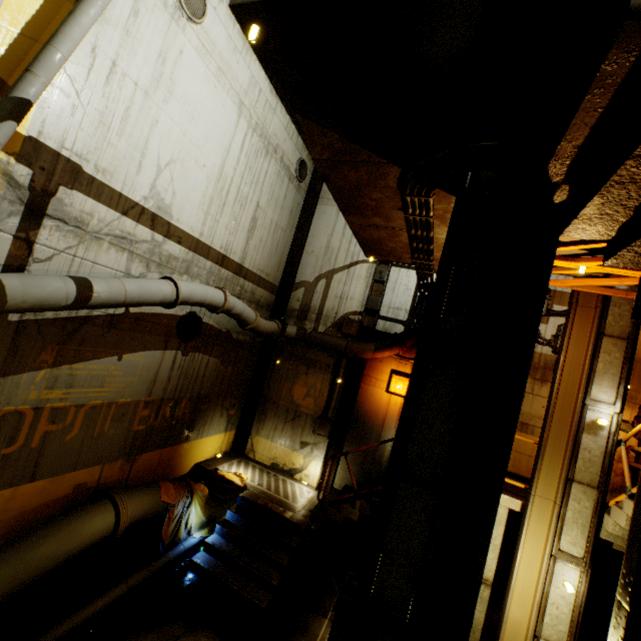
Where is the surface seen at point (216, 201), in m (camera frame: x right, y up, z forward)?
(-2.66, 3.04, 8.22)

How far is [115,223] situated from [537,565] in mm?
10456

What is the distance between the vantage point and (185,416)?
900 centimetres

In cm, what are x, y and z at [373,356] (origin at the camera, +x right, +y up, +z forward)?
(165, -111, 1005)

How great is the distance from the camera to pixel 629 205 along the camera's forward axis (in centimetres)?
261

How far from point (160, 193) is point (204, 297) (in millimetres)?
2348

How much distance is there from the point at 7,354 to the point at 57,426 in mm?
1700

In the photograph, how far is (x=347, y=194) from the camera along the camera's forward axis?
526 centimetres

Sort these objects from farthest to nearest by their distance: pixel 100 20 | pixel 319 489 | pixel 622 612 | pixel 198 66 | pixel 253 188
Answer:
pixel 253 188
pixel 319 489
pixel 198 66
pixel 100 20
pixel 622 612

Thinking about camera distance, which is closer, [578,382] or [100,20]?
[100,20]

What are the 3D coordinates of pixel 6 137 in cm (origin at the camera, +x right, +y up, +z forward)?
(-397, 231, 405)

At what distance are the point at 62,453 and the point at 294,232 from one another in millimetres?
9347

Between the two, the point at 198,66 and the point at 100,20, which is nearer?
the point at 100,20

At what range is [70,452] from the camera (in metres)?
6.23

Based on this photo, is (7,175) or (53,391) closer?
(7,175)

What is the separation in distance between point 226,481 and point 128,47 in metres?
10.2

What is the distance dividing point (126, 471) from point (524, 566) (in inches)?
346

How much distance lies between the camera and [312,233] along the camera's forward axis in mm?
12203

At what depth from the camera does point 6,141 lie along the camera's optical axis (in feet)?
13.4

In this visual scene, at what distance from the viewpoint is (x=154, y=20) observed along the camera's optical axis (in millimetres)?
5824

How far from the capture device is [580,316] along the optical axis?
6742mm

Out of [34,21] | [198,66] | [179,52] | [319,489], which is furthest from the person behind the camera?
[319,489]

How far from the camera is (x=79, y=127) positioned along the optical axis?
5148mm
